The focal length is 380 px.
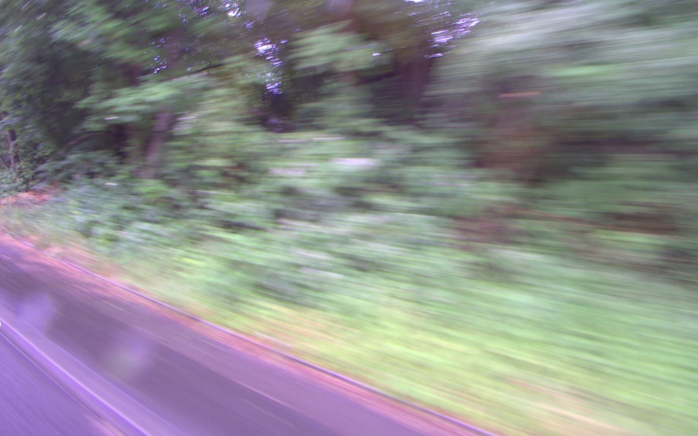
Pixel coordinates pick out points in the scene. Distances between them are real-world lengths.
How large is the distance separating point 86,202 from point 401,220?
249 inches

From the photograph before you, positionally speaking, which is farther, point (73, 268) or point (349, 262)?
point (73, 268)

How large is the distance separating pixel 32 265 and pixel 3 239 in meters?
3.44

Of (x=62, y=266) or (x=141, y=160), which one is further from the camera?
(x=141, y=160)

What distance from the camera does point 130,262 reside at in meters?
5.93

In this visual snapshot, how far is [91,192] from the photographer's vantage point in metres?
8.56

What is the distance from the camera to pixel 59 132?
33.5ft

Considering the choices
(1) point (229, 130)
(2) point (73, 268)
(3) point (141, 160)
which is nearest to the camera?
(1) point (229, 130)

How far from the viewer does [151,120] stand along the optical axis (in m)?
7.35

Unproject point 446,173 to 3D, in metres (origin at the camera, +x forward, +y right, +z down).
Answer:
(5.35, 1.39, -0.61)

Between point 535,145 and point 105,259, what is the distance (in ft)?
21.2

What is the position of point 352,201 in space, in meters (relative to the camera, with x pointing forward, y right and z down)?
(5.46, 0.05, -0.22)

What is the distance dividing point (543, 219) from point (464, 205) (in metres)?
0.97

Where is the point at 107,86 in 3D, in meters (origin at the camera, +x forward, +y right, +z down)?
(7.21, -4.59, -2.40)

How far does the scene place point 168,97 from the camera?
5679 mm

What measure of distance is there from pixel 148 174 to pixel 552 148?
725 cm

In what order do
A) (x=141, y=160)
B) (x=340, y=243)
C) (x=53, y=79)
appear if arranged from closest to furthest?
1. (x=340, y=243)
2. (x=141, y=160)
3. (x=53, y=79)

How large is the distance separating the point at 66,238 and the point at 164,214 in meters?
1.70

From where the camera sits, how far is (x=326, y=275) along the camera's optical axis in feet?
13.7

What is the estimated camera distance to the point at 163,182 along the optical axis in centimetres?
798

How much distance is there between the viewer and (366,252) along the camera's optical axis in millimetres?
4388

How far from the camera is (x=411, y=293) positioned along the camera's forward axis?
15.2 ft

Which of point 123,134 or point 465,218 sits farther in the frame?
point 123,134
